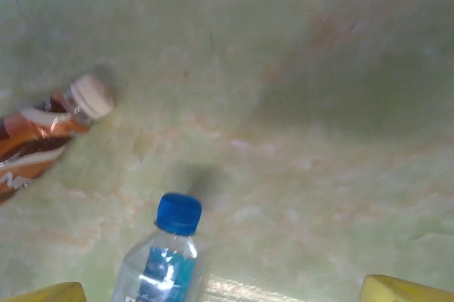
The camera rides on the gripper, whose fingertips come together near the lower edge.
How big a vertical shift, in the gripper's own frame, aims the gripper at the blue-capped bottle seen at column 151, row 298?
1) 81 millimeters up
2) 81 millimeters down
Answer: 2
what sideways move puts the gripper in line with the blue-capped bottle seen at column 151, row 298?
1) 45 millimeters right
2) 45 millimeters left
Answer: 2
Forward distance along the tool axis, fingertips to the blue-capped bottle seen at column 151, row 298?
1) 73 millimeters
2) 48 millimeters
3) 32 millimeters
Answer: 1
